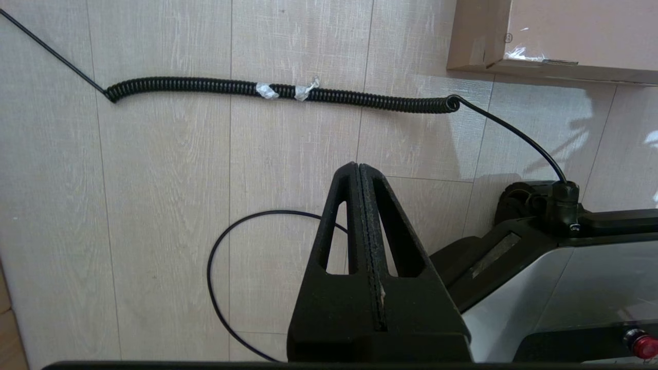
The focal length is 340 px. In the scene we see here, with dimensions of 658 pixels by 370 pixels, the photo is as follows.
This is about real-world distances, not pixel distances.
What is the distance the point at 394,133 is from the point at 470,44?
0.531 ft

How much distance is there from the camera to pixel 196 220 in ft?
1.878

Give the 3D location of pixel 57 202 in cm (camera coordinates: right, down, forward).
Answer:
(-46.5, 2.2, 56.3)

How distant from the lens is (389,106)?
19.06 inches

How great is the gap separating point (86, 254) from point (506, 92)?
2.502ft

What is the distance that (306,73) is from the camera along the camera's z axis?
50.3 cm

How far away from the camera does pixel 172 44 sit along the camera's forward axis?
0.492 meters

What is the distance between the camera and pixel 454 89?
50.7 cm

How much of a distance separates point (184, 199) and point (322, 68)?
314 millimetres

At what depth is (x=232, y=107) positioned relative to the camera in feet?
1.696

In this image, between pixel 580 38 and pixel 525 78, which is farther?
pixel 525 78

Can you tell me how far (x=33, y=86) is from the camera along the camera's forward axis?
509 mm

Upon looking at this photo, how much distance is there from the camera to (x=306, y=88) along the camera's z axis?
0.497m

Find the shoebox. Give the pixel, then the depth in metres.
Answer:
(554, 36), 0.363 metres

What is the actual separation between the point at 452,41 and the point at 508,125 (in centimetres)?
15.4

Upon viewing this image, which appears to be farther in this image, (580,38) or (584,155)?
(584,155)

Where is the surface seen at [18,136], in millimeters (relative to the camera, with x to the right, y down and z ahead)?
(-500, -86, 530)
